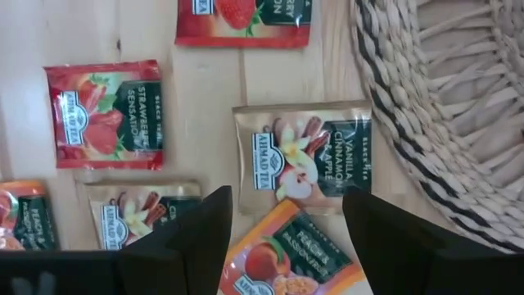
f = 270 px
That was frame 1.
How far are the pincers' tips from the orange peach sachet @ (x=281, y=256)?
approx 0.070 metres
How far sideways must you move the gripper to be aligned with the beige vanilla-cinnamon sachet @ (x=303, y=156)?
0.013 metres to the right, more or less.
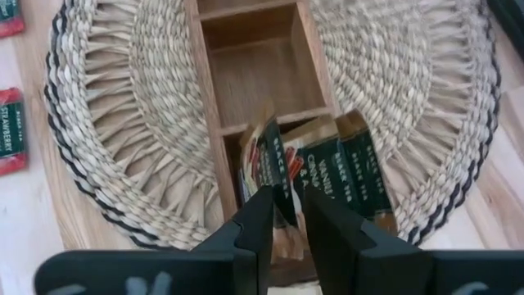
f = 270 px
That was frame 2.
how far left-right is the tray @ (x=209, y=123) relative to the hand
0.041 metres to the left.
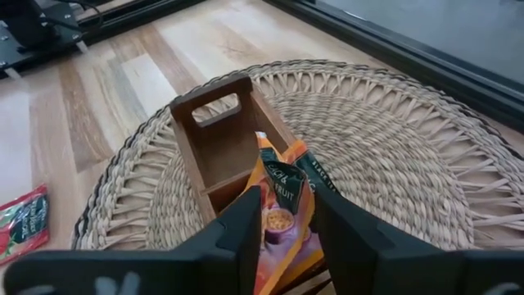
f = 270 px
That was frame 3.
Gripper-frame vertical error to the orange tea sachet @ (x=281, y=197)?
Around 0.010 metres down, I think.
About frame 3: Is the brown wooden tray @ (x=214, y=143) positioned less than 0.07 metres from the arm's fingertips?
No.
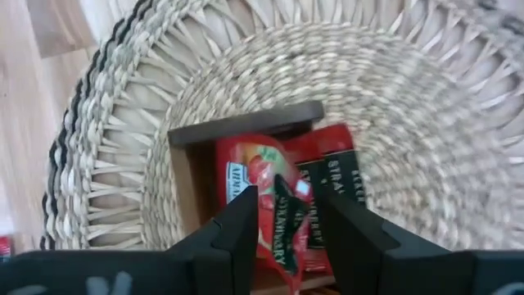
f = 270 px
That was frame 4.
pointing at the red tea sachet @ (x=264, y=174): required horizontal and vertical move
Roughly 0.010 metres to the left and 0.002 metres up.
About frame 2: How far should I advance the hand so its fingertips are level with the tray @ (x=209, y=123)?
Approximately 0.054 metres.
